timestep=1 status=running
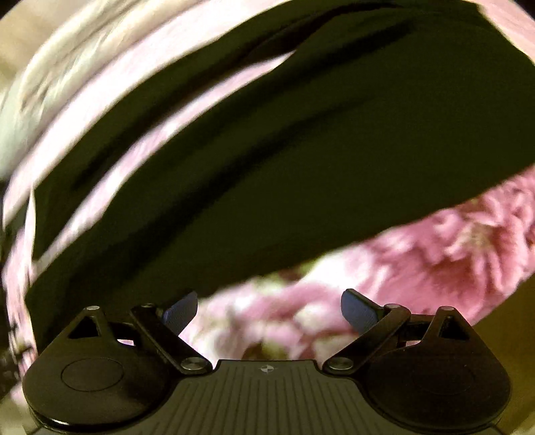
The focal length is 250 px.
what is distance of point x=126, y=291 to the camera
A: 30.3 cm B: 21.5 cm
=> B
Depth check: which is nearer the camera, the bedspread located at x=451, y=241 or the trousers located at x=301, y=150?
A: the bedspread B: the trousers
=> A
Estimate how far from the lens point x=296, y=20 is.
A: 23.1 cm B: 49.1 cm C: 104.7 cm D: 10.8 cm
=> A
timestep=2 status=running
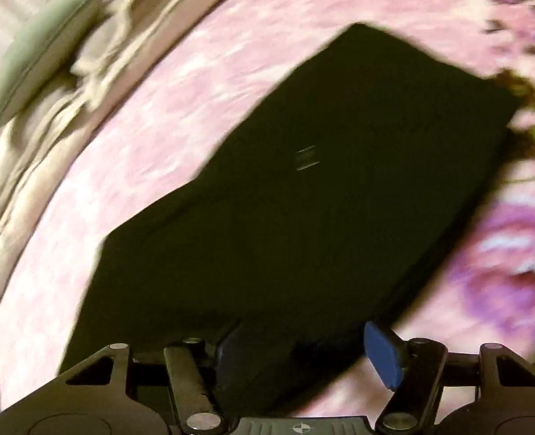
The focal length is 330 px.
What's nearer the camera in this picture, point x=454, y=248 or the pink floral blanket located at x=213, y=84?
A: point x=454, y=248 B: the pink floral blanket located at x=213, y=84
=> A
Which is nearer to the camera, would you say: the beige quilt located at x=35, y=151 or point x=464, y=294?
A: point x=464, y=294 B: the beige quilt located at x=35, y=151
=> A
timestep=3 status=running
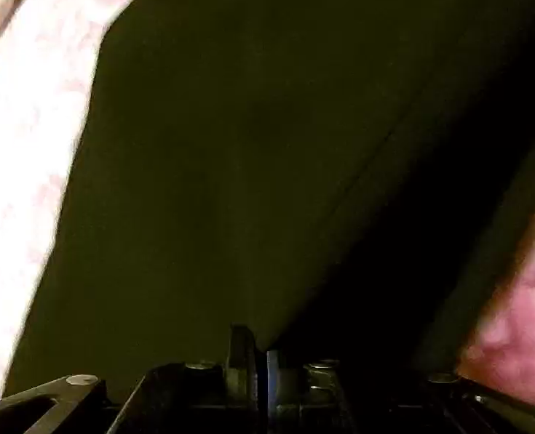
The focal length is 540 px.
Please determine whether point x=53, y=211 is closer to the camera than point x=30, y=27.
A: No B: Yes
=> B
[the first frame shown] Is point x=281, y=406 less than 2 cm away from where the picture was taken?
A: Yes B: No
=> B
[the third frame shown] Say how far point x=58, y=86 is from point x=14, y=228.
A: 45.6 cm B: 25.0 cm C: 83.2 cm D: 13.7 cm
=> D
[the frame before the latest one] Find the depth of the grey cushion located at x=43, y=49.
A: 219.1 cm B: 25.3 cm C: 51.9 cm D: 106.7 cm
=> C
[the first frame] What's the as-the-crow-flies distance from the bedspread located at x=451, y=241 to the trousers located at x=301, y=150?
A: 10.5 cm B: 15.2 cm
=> B
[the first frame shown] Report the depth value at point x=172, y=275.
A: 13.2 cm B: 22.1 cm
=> B
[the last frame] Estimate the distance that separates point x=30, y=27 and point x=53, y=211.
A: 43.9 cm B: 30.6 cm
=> B
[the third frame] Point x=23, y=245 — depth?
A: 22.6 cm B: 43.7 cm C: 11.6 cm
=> B
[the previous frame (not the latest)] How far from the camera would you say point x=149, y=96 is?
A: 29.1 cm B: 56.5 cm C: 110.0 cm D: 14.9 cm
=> B
